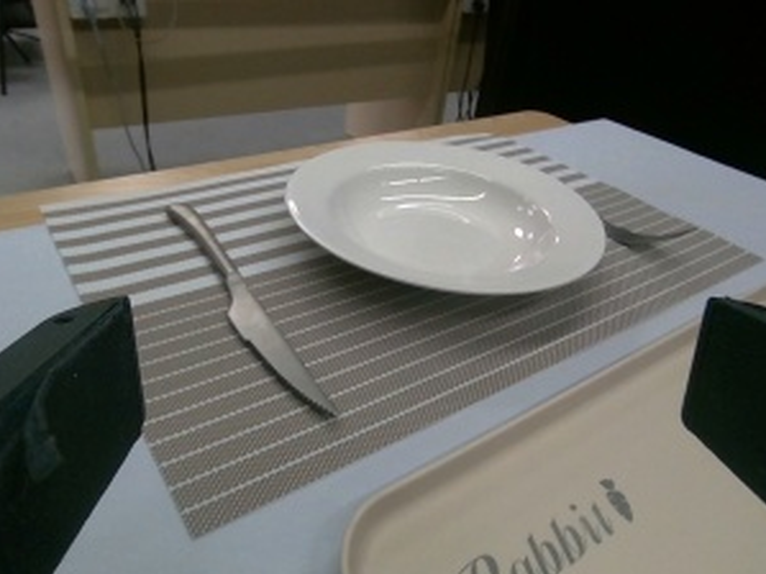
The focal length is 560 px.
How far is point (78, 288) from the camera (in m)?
0.324
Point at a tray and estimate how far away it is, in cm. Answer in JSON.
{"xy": [582, 516], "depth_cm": 22.7}
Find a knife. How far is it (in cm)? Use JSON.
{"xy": [252, 326], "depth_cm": 30.5}
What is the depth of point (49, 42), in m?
1.486
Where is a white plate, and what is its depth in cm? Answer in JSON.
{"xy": [449, 219], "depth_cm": 41.9}
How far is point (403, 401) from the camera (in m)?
0.275
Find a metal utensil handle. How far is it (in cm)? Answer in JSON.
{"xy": [185, 216], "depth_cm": 39.0}
